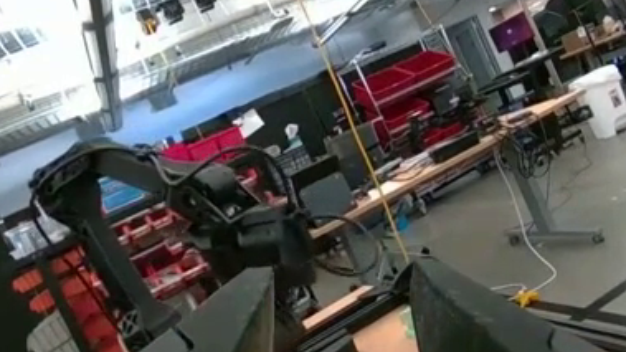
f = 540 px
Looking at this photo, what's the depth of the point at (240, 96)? About 493cm.
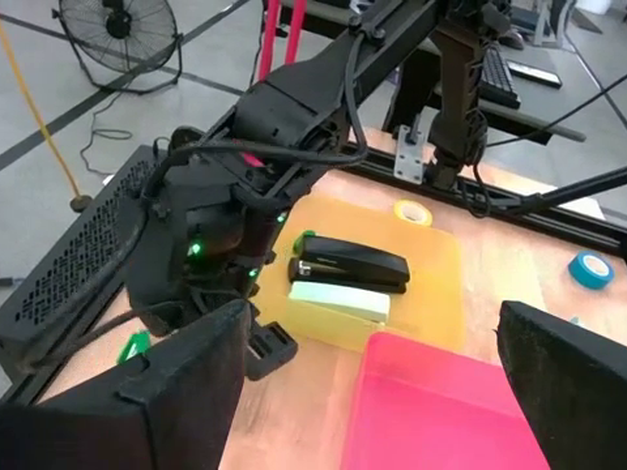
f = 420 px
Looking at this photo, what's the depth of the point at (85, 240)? About 86cm.
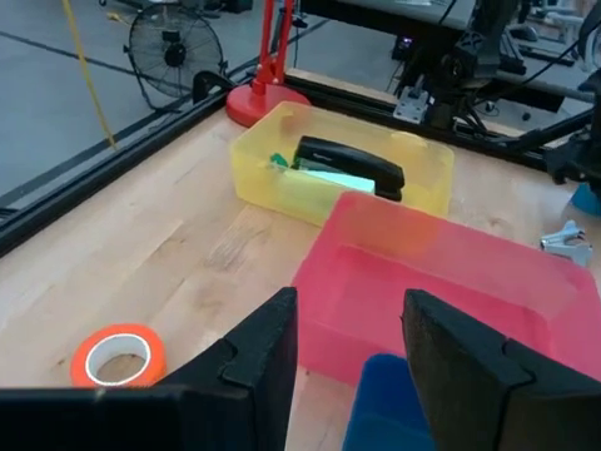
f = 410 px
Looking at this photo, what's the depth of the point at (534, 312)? About 42cm.
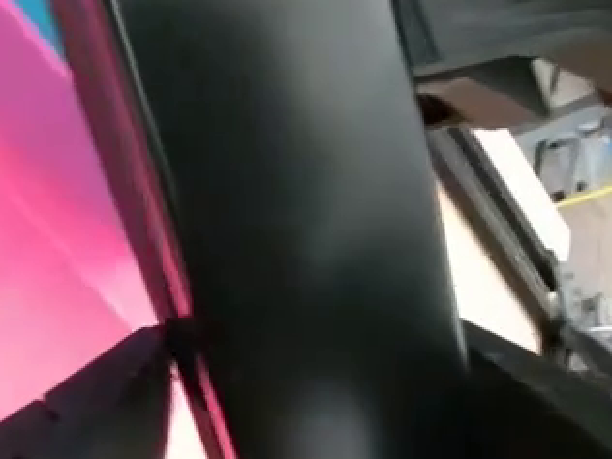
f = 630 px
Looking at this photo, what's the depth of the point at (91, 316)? About 26cm.
